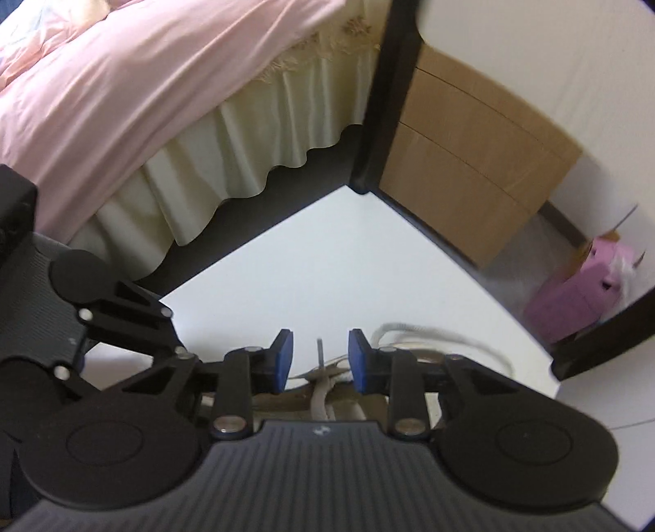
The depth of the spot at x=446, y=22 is 16.6 centimetres.
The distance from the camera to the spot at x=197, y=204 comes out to 52.5 centimetres.
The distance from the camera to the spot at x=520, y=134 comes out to 40.8 centimetres.
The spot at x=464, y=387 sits 6.8 centimetres from the camera.
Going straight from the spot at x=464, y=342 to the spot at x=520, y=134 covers 38.1 centimetres.
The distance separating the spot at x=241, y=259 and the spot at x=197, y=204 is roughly 26.2 centimetres.
